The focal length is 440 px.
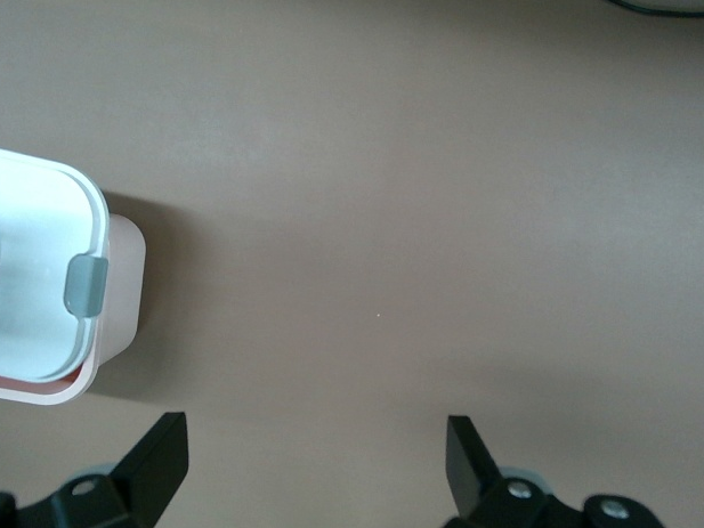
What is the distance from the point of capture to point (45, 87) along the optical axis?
1.969 feet

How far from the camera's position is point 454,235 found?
1.933ft

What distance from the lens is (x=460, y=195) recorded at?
585mm

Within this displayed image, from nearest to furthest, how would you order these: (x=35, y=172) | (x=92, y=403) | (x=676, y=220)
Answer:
(x=35, y=172) < (x=676, y=220) < (x=92, y=403)

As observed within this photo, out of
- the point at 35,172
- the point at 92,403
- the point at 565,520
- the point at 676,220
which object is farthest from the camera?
the point at 92,403

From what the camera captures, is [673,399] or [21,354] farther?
[673,399]

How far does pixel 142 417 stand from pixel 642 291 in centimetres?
71.6

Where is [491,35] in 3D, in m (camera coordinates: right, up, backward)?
(0.179, 0.294, -0.567)

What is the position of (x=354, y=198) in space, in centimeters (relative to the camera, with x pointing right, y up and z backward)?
(0.3, 8.7, -59.2)

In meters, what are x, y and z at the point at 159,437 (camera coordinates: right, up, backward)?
(-0.058, -0.052, -0.131)

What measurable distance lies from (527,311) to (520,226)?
4.54 inches

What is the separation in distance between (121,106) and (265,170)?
8.52 inches

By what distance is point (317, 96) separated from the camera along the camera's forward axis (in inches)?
22.98

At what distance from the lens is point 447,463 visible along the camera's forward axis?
0.160 m

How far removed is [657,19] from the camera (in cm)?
55.5

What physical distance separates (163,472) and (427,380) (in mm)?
511

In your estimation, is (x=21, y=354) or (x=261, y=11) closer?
(x=21, y=354)

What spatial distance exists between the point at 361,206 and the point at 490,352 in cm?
26.4

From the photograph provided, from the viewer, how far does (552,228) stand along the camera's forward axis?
58.2 centimetres

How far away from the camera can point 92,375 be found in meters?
0.493

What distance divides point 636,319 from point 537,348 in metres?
0.134

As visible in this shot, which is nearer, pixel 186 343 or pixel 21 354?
pixel 21 354

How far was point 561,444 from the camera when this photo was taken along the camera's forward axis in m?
0.604
